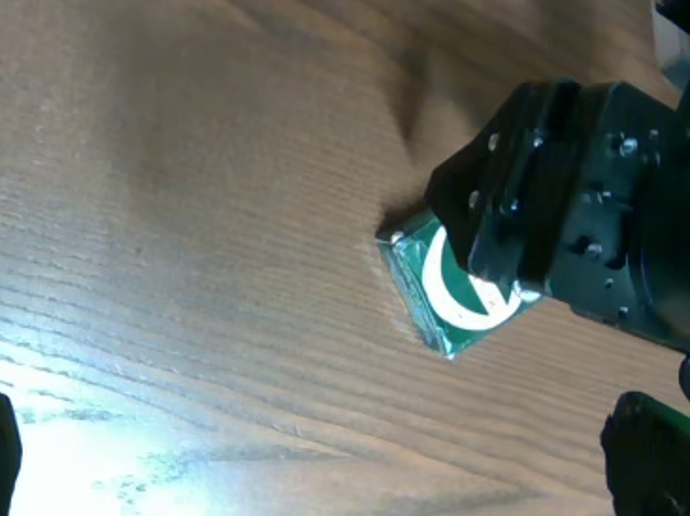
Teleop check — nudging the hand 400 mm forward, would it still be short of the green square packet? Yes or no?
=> No
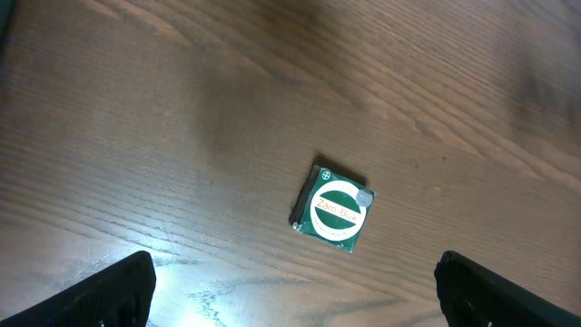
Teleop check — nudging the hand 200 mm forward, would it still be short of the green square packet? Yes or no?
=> No
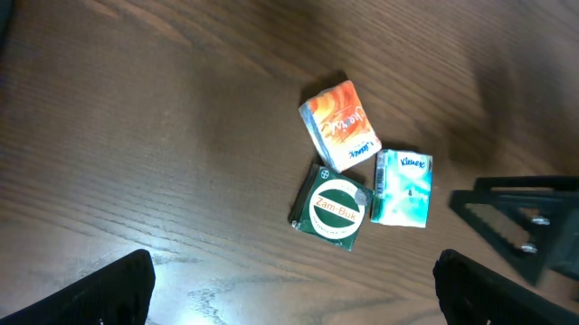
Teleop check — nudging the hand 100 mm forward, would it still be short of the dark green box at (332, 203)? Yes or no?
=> Yes
